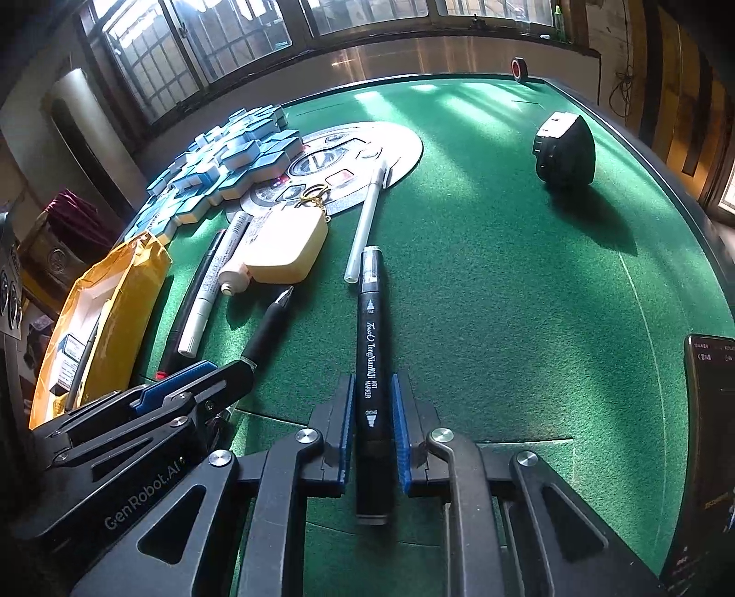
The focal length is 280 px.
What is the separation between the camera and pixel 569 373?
0.367 ft

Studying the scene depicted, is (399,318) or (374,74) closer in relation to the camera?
(399,318)

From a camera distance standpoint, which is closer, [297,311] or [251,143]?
[297,311]

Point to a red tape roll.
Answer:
(520,69)

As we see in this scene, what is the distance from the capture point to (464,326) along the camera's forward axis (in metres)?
0.141

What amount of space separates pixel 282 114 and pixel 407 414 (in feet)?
1.787

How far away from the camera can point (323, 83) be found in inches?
39.80

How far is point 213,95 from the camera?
103.3 cm

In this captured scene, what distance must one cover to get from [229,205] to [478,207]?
0.267 meters

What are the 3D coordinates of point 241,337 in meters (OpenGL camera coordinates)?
(-0.083, -0.018, -0.171)

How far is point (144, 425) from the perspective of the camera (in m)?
0.069

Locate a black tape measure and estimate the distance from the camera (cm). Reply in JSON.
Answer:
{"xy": [565, 152], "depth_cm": 14.8}

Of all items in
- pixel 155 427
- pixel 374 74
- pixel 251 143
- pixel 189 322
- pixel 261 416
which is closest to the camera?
pixel 155 427

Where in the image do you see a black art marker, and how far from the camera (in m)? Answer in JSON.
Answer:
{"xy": [371, 348], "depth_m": 0.127}

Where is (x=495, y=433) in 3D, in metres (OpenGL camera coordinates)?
(0.057, -0.055, -0.109)

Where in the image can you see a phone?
(709, 436)

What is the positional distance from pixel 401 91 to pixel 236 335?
512mm

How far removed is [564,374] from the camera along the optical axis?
112 mm

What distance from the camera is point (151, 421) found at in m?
0.072

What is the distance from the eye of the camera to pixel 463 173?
0.215m

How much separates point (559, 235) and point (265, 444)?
0.733 ft
